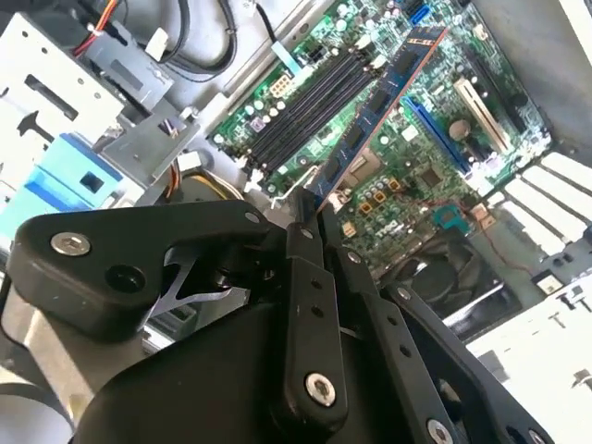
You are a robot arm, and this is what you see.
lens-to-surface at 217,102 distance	34.0 cm
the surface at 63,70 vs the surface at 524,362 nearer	the surface at 63,70
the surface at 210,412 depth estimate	5.8 cm
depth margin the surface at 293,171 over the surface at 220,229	27.2 cm
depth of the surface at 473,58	32.0 cm
